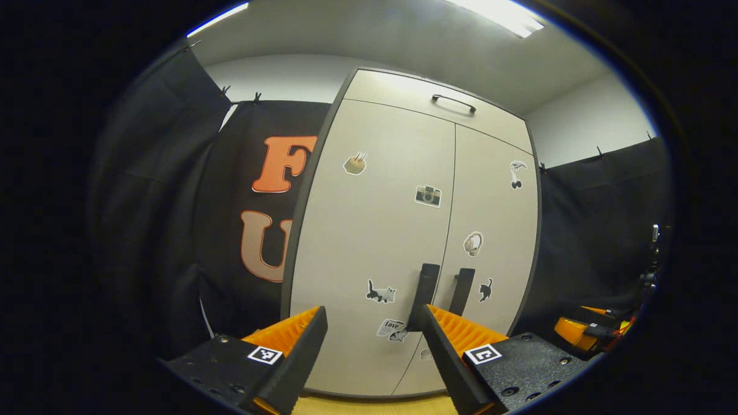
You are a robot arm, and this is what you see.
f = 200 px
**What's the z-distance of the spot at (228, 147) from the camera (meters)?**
0.686 m

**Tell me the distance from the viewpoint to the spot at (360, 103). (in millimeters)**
337 mm

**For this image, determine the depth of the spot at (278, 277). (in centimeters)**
61.4 cm

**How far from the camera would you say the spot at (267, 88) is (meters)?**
0.852 m

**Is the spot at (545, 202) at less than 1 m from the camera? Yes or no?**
yes

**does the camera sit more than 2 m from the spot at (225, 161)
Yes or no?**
no

